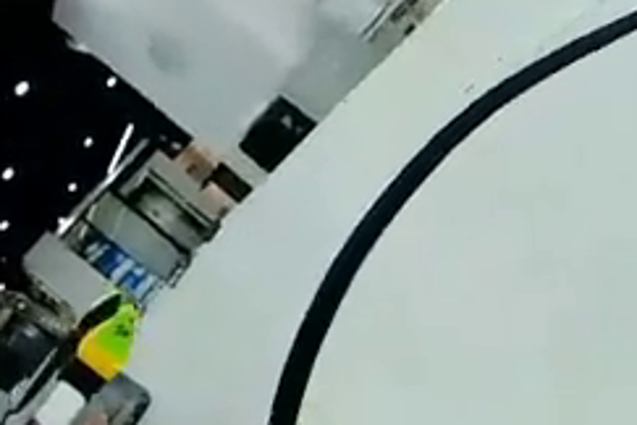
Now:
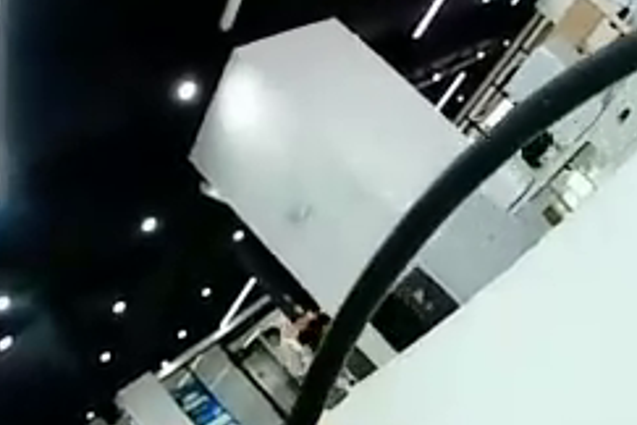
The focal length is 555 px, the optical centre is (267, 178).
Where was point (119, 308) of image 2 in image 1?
[8, 175]
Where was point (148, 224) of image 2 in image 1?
[20, 87]
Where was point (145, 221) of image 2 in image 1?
[18, 85]
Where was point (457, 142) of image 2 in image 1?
out of view
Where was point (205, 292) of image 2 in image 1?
[87, 142]
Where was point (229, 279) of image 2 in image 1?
[108, 126]
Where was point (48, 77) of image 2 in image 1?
out of view
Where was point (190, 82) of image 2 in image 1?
out of view
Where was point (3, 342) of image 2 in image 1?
out of view
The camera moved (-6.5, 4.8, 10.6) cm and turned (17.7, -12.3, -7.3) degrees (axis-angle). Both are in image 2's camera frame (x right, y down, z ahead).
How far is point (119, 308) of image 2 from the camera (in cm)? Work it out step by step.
In image 1: (8, 175)
Lens distortion: too large to triangulate
Depth by eye: about 473.9 cm
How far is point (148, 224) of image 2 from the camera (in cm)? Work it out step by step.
In image 1: (20, 87)
Lens distortion: too large to triangulate
Depth by eye: about 439.9 cm
